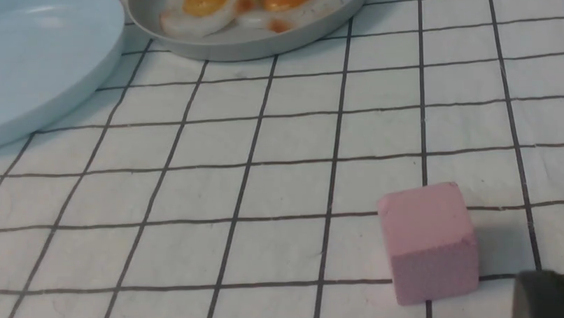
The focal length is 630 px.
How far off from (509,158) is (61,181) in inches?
9.84

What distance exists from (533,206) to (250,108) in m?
0.181

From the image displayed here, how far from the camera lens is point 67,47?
1.587ft

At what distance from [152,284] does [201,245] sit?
29mm

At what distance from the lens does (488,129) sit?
33.1cm

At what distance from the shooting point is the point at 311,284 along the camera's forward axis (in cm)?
28.7

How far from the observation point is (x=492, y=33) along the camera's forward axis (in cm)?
39.3

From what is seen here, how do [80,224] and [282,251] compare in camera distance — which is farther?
[80,224]

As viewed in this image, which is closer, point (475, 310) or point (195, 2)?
point (475, 310)

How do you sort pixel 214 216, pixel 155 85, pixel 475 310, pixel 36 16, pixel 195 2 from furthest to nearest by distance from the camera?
pixel 36 16 > pixel 195 2 > pixel 155 85 > pixel 214 216 > pixel 475 310

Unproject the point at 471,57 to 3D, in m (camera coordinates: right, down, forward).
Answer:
(0.116, -0.062, 0.379)

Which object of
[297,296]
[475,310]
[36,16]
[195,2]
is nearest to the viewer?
[475,310]

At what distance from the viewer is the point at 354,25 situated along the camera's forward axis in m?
0.436

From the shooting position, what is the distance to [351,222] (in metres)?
0.307

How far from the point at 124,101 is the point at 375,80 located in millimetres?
164

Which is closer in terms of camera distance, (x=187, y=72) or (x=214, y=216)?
(x=214, y=216)

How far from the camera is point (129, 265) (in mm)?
321

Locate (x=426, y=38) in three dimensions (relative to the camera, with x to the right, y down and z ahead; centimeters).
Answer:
(9.4, -7.9, 40.6)

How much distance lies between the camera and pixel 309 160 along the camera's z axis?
1.138 feet

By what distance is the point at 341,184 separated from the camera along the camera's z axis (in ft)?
1.075

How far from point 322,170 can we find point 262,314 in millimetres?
89

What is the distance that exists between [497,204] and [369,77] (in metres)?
0.130

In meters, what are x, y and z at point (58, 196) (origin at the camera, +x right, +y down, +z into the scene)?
(-0.123, 0.021, 0.371)
